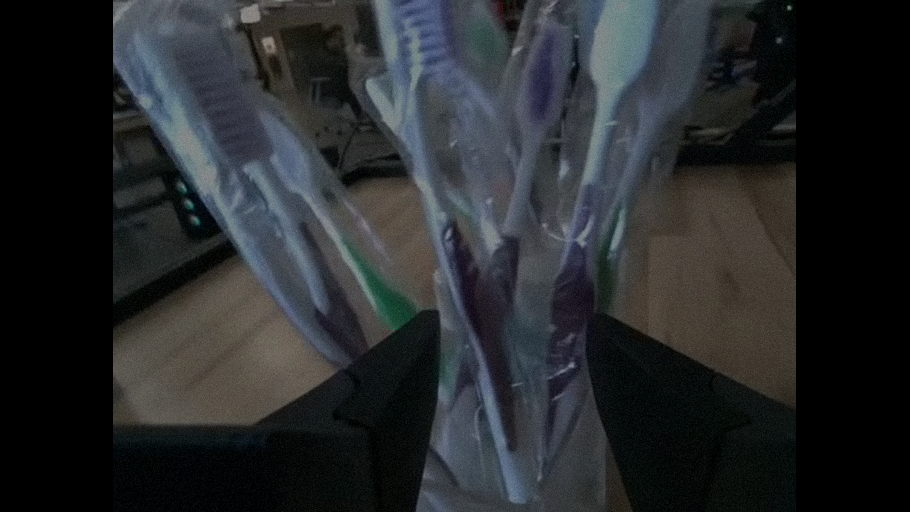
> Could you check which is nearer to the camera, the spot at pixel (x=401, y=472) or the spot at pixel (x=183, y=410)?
The spot at pixel (x=401, y=472).
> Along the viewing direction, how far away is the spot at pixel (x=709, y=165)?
~20.8 inches.
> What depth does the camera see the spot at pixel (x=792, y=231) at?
~14.0 inches.
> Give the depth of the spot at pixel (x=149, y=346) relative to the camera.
~14.2 inches.
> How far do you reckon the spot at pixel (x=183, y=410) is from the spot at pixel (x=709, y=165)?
~22.1 inches.
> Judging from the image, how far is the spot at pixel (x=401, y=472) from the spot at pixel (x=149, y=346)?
~14.6 inches.
